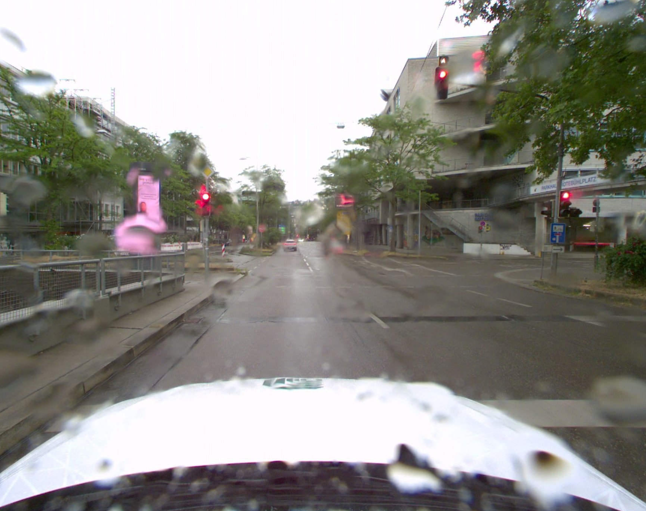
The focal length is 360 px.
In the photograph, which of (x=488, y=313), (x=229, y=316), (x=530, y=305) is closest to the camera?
(x=229, y=316)

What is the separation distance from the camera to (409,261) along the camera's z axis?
2805cm

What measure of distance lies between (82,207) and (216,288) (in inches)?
1391

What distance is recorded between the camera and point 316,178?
151 feet

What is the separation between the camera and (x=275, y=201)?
49.2 m

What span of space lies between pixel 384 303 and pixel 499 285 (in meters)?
5.98

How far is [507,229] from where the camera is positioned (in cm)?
3919

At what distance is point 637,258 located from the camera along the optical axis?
413 inches

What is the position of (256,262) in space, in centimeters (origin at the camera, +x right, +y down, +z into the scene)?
(-492, 50, 2598)

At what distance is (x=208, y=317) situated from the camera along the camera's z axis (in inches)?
288

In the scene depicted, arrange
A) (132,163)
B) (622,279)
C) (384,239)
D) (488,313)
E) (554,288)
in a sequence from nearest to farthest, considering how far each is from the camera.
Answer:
(488,313)
(554,288)
(622,279)
(132,163)
(384,239)

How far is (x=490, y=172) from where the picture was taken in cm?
4067

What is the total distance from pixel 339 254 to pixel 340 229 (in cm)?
481

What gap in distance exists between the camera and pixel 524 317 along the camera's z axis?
7731 millimetres

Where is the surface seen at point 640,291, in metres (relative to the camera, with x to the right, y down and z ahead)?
(8.08, 0.90, 10.25)

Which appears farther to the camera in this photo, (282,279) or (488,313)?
(282,279)

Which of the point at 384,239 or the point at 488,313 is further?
the point at 384,239

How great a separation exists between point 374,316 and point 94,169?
31.2 m

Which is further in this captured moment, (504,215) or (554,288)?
(504,215)

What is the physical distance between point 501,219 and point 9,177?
152 ft

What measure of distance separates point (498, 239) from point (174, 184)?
40.8 metres

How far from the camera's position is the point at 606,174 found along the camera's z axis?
16741 millimetres

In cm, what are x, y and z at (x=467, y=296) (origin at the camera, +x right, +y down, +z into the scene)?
(391, 109, 1049)
